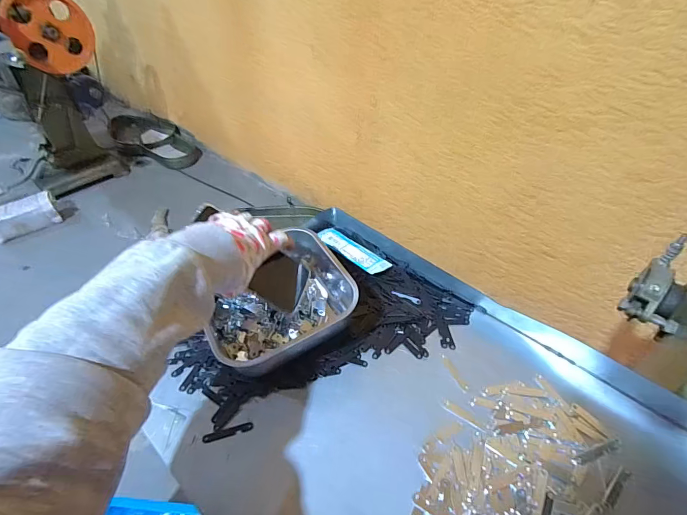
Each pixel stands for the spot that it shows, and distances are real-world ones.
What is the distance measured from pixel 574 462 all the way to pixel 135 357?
0.42m

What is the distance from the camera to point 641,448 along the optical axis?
38.9 cm

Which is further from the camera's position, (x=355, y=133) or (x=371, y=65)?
(x=355, y=133)

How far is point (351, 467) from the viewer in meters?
0.38

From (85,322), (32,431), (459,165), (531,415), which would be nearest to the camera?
(32,431)

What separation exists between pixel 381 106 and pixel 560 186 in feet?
2.22

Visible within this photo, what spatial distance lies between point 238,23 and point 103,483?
6.839ft

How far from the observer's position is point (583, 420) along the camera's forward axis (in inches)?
16.26

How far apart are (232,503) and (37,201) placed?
209.9 cm

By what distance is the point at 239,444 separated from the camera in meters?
0.40

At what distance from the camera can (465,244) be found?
1.43 metres

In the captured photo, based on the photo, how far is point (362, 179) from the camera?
1.64 meters

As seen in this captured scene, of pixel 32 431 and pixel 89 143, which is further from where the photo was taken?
pixel 89 143

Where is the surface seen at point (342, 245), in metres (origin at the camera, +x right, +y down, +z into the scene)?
(0.000, -0.019, 0.591)

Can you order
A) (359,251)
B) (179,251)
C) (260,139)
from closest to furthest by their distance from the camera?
(179,251) → (359,251) → (260,139)

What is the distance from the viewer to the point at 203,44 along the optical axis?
2101 mm

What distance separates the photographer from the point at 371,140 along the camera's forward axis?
1488 millimetres

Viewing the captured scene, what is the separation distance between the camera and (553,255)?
1.21 meters

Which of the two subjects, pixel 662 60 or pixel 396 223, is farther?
pixel 396 223

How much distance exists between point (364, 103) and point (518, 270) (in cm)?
84.4

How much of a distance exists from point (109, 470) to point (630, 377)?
0.52 m

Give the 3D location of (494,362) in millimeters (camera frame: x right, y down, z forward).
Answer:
(190, 132, 468)

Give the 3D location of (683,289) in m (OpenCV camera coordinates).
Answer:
(0.500, 0.046, 0.536)
